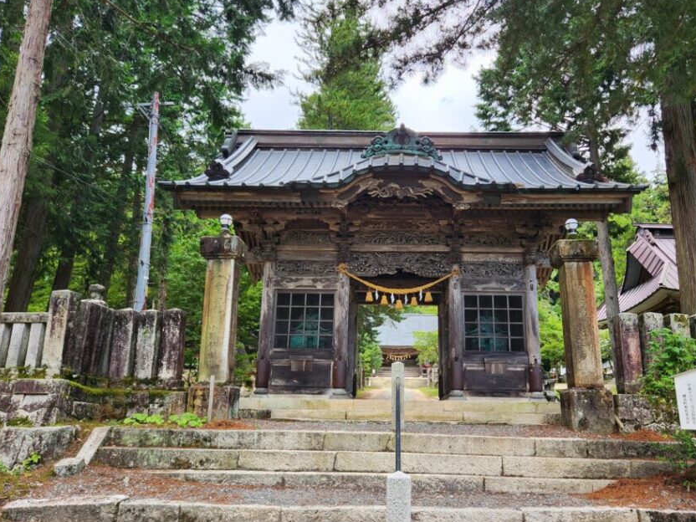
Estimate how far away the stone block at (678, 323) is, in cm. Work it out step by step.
Opposite edges: (664, 323), (689, 323)
Actual span ≈ 33.6 cm
Span in the image = 689 - 664 = 25 px
Focal length ≈ 460 px
Distance from the camera = focal length × actual span / span in the image = 460 × 33.6 / 25 = 618.2 cm
